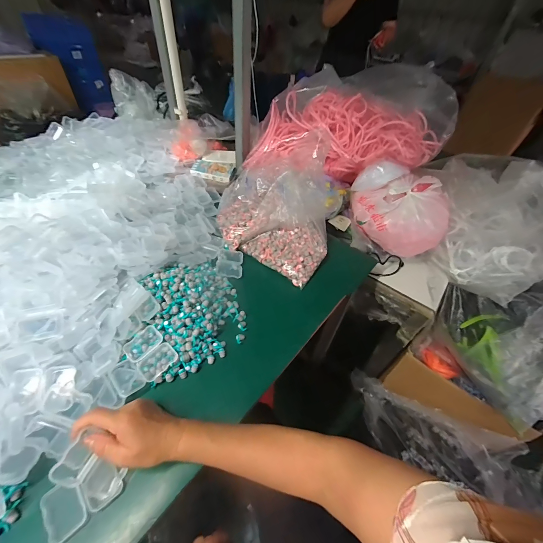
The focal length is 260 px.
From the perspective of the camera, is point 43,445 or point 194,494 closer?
point 43,445

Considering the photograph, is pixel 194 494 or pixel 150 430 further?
pixel 194 494

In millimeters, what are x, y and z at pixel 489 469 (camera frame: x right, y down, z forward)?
(634, 575, 759)

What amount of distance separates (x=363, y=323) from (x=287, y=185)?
703mm

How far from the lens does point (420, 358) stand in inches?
32.47

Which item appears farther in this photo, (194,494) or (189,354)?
(194,494)

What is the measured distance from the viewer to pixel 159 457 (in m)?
0.314

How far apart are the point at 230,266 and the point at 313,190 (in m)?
0.246

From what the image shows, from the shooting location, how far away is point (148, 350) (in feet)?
1.381

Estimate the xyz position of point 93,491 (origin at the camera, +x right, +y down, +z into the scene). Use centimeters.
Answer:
(-21.7, 26.9, 31.9)

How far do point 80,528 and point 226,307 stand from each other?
0.335 meters

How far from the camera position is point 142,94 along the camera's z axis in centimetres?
90.6

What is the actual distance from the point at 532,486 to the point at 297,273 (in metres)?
1.023

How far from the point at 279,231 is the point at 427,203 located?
0.369 metres

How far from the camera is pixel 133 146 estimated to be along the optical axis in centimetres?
77.4

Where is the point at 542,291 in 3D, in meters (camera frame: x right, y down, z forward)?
(0.674, 0.050, 0.651)

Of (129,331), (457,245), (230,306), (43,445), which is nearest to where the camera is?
(43,445)

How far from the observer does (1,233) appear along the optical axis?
0.463m

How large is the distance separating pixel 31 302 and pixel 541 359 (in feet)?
3.514

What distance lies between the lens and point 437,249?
736 millimetres

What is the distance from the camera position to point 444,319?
0.754 m

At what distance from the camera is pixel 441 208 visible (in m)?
0.661

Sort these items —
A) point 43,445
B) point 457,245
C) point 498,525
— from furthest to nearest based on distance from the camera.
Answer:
point 457,245
point 43,445
point 498,525
